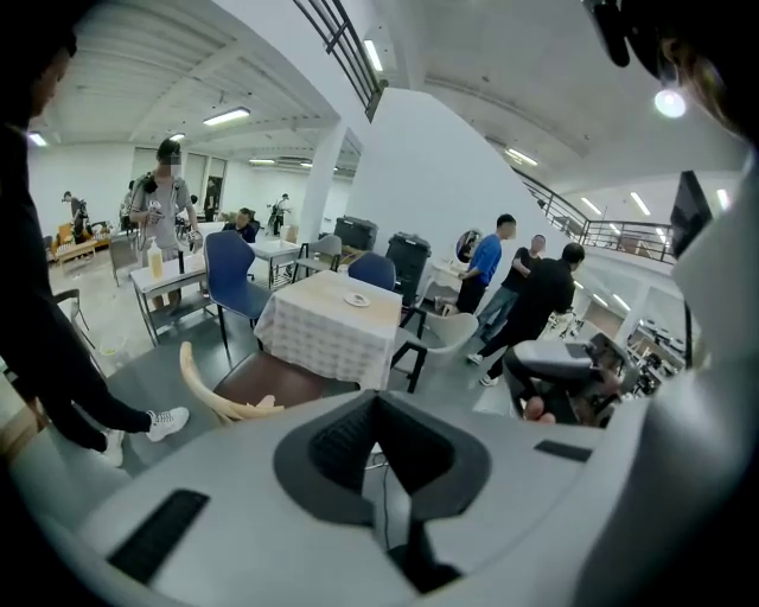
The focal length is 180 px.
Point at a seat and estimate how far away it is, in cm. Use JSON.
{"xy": [372, 268], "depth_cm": 158.1}
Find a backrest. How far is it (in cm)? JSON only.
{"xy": [230, 256], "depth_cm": 99.4}
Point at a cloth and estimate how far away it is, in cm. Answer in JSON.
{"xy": [310, 327], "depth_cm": 81.0}
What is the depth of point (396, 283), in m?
2.479
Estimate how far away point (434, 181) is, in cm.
250.1
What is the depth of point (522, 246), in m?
2.495
